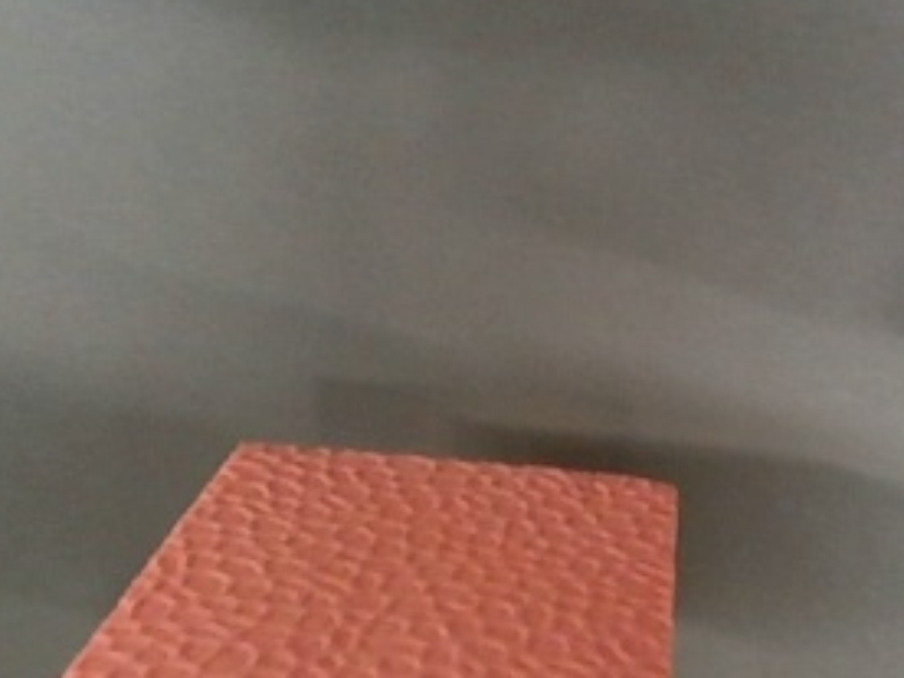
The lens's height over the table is 0.173 m.
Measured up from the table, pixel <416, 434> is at 0.000 m.
